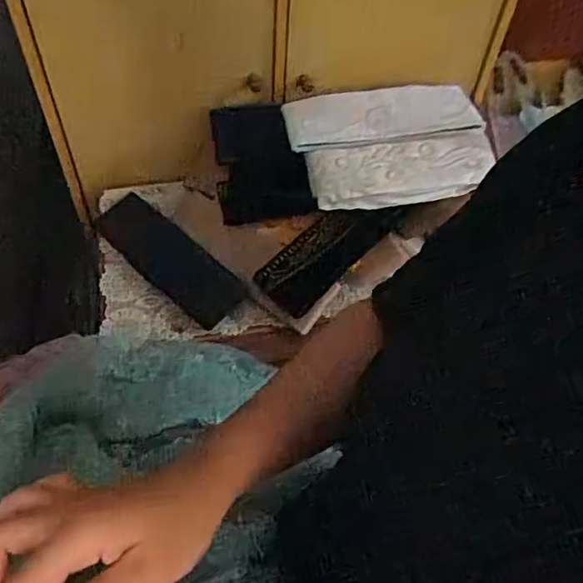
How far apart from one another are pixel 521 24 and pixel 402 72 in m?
0.264

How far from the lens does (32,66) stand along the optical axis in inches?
35.79

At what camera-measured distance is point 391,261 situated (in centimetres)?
85.6

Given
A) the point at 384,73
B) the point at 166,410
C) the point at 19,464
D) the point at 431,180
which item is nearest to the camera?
the point at 19,464

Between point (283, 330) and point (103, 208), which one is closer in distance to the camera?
point (283, 330)

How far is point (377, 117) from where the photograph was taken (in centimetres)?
86.8

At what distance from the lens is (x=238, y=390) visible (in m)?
0.647

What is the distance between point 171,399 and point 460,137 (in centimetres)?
57.6

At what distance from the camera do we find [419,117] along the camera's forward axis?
882 millimetres

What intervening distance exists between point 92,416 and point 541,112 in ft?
3.383

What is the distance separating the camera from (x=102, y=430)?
0.551 metres

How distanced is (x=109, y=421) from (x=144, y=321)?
28.8cm

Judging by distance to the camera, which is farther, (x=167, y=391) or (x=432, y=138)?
(x=432, y=138)

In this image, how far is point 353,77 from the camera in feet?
3.376

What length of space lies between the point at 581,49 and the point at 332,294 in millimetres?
915

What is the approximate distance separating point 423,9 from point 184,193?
20.94 inches

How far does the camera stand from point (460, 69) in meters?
1.157

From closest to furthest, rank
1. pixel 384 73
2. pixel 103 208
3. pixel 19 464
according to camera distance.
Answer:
pixel 19 464, pixel 103 208, pixel 384 73

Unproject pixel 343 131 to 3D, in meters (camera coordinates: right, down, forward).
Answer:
(0.077, -0.237, 0.861)

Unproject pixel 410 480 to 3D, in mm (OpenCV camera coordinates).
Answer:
(102, 162, 501)

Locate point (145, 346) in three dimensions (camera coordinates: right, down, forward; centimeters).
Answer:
(-16.4, 6.2, 65.3)

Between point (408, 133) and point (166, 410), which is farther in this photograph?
point (408, 133)

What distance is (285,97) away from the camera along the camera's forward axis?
966 millimetres
